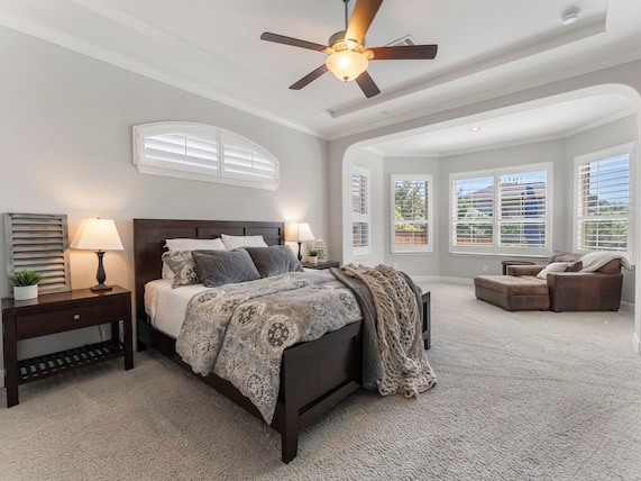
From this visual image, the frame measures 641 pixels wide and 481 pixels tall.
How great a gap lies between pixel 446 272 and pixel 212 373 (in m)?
6.00

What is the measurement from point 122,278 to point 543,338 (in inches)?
176

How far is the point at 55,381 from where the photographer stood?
2.51 m

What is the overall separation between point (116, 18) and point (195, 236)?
6.67 feet

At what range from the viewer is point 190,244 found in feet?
10.5

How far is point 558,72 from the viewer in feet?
10.4

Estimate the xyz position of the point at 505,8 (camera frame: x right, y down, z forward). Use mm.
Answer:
(1468, -1836, 2410)

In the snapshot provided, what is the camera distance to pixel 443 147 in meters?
6.39

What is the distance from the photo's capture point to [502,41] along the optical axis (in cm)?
283

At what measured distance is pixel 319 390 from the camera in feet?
6.21

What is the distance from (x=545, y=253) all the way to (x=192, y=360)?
632cm

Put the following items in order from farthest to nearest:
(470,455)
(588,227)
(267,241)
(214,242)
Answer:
(588,227)
(267,241)
(214,242)
(470,455)

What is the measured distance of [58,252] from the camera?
264cm

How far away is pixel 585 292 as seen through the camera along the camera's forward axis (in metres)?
4.31

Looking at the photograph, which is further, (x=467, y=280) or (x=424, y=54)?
(x=467, y=280)

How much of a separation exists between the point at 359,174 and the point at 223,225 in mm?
3353

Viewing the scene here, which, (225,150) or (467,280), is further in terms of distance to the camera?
(467,280)

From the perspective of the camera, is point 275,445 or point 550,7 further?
point 550,7

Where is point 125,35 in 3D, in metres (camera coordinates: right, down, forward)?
(-1.68, -1.76, 2.64)

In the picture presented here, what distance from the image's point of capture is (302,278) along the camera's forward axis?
8.99 feet

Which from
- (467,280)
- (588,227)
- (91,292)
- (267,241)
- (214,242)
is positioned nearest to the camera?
(91,292)

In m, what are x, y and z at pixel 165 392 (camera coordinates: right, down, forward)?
(-1.17, 1.15, 2.32)

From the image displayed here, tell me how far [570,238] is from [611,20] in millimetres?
4080
